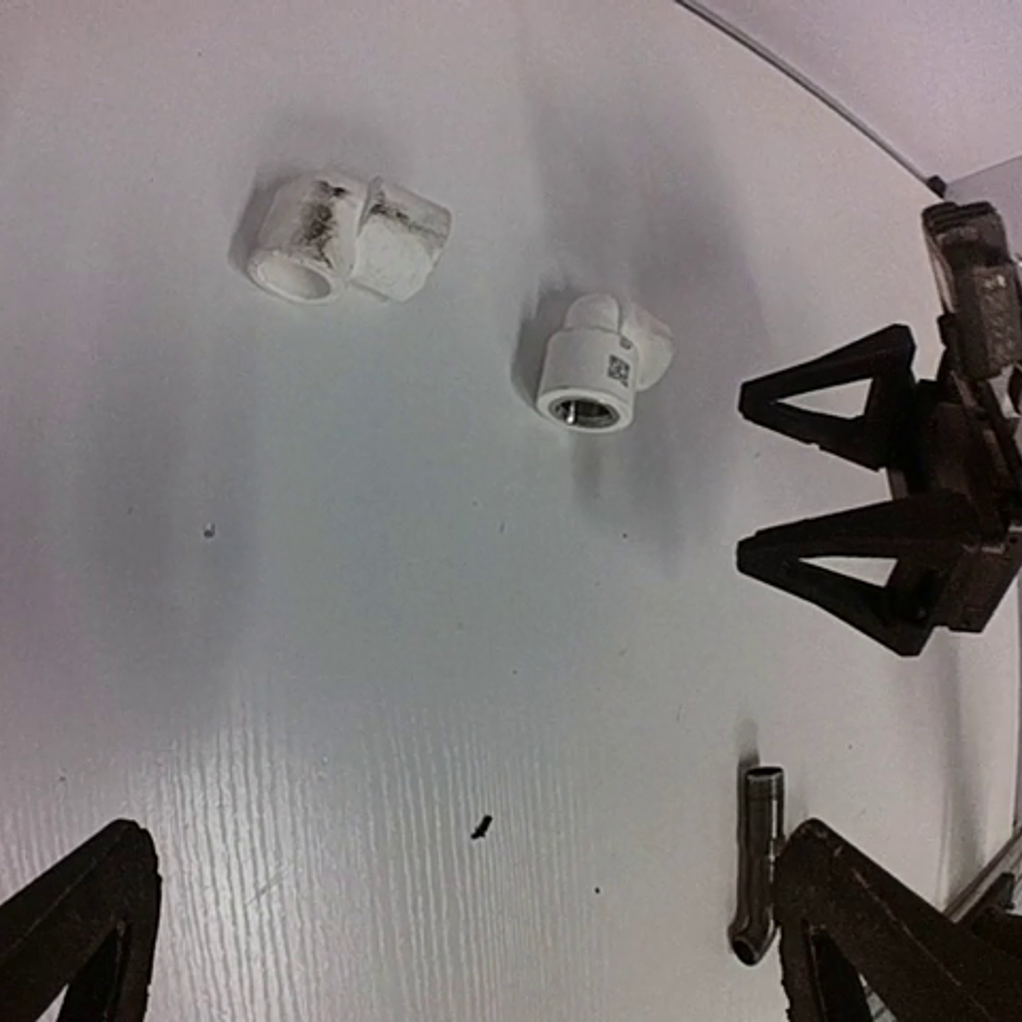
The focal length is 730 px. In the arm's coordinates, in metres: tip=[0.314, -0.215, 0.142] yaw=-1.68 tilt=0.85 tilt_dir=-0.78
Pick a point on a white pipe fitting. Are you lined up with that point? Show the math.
White pipe fitting: pixel (612, 350)
Spot straight below the gripper: (215, 734)
Gap right in the image ≈ 0.130 m
Gap up in the image ≈ 0.137 m
Image right, in the arm's axes = (cos(yaw), sin(yaw)) = (cos(-1.68), sin(-1.68)) = (-0.109, -0.994)
Image up, in the arm's axes = (-sin(yaw), cos(yaw)) = (0.994, -0.109)
Move = gap right × image right + gap up × image up = 0.130 × (-0.109, -0.994) + 0.137 × (0.994, -0.109) = (0.122, -0.144) m
Goal = tip + move = (0.314, -0.215) + (0.122, -0.144) = (0.436, -0.359) m
Distance to move = √(0.122² + (-0.144)²) = 0.189 m
Lined up (within 0.02 m)? 0.189 ≥ 0.02, so no
